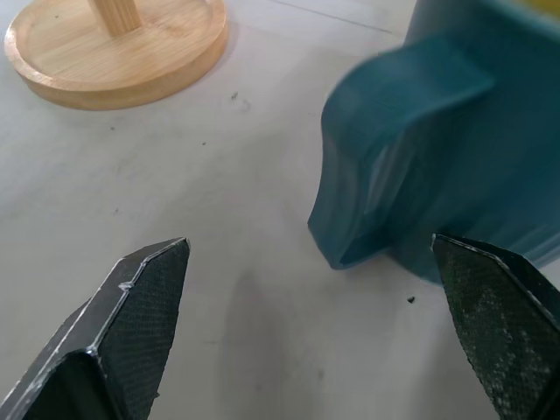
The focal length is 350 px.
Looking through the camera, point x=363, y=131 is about 7 centimeters away.
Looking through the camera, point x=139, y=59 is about 18 centimeters away.
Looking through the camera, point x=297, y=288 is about 12 centimeters away.
